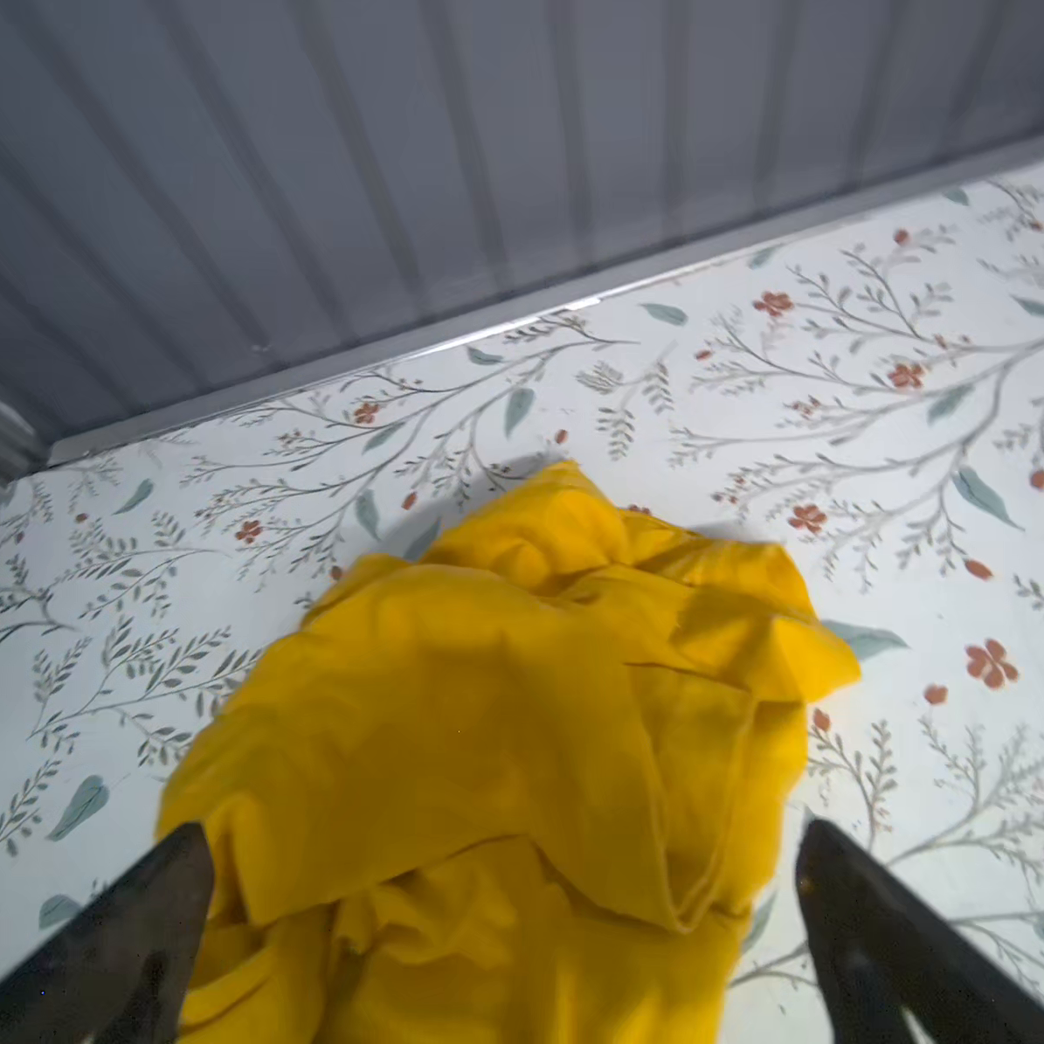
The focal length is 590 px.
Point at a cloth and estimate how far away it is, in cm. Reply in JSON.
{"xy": [515, 903], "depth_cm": 16.6}
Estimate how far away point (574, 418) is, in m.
0.32
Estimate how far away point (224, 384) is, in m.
0.43
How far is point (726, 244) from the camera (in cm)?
36.1
